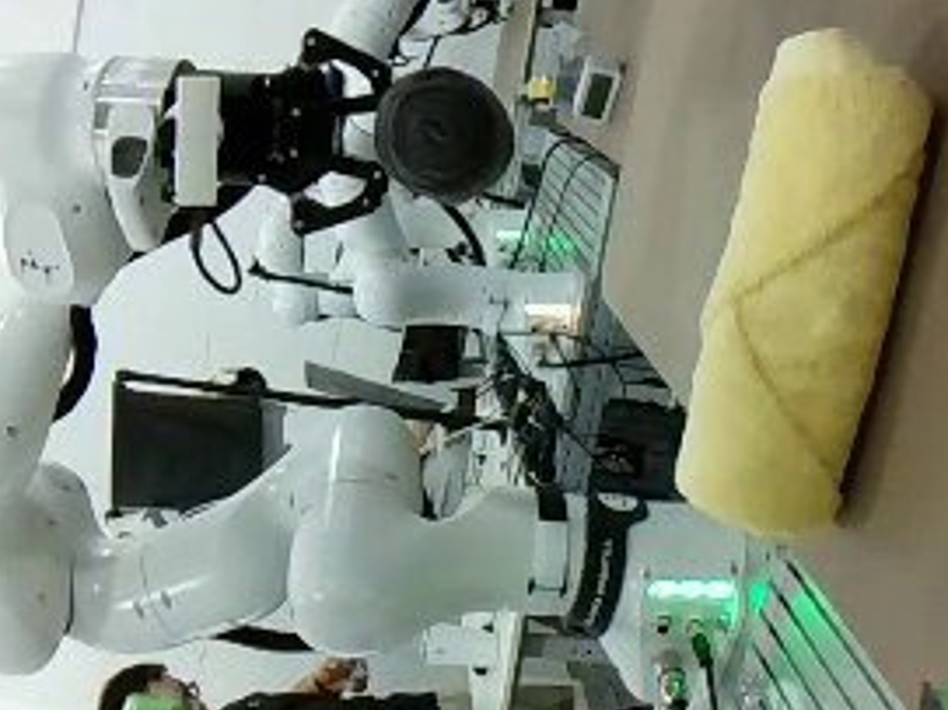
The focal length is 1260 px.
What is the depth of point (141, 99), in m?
0.757
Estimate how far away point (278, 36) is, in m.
4.280
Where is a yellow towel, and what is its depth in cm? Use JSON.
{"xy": [809, 274], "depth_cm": 54.5}
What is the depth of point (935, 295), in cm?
53.0
